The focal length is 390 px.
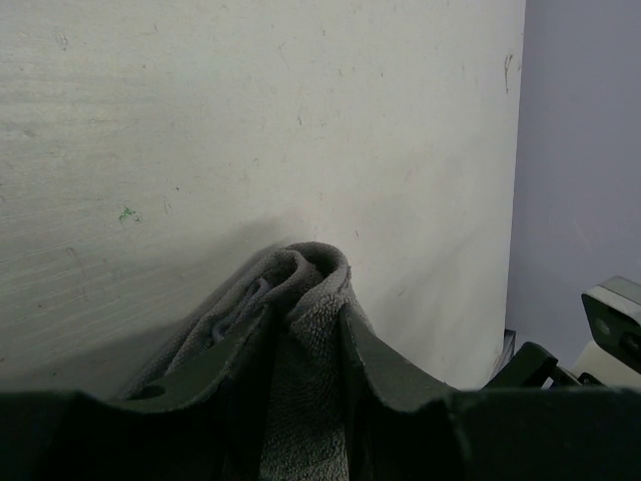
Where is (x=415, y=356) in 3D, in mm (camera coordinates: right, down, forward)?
(72, 92, 320)

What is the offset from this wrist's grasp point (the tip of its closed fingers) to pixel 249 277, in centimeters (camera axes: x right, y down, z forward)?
(-2.1, -1.2, 0.1)

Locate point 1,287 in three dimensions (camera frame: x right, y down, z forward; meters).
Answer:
(-0.076, 0.010, 0.090)

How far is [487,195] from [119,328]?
434 mm

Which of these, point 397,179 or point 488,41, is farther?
point 488,41

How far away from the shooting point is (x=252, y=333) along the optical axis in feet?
0.364

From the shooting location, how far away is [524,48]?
568mm

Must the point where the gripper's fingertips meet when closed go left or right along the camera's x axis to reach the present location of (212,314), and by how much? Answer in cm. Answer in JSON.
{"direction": "left", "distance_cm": 3.2}

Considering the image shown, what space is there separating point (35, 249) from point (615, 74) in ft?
2.188

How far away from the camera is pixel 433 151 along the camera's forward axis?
30.4 cm

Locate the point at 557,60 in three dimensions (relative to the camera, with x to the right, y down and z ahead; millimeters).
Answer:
(329, -261, 550)

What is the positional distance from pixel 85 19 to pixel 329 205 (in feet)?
0.400

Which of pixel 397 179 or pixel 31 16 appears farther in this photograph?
pixel 397 179

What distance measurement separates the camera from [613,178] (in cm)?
55.5

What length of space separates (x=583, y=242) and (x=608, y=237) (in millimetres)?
33

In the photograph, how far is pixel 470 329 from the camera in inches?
18.17

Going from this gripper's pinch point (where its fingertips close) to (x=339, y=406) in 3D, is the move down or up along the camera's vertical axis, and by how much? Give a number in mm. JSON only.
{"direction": "down", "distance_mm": 29}

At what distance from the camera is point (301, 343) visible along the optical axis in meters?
0.130

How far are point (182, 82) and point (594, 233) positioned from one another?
651 millimetres

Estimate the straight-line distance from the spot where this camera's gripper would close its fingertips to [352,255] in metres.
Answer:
0.077

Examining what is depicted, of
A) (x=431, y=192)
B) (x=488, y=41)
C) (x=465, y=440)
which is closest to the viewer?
(x=465, y=440)

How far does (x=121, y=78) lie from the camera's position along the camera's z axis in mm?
107

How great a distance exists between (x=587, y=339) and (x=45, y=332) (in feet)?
2.467

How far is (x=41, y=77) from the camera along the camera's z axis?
9.2 cm

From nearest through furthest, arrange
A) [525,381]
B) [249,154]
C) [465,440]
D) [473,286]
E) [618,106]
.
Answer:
[465,440] → [249,154] → [525,381] → [473,286] → [618,106]

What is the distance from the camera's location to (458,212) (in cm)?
37.3

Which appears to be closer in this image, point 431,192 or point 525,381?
point 525,381
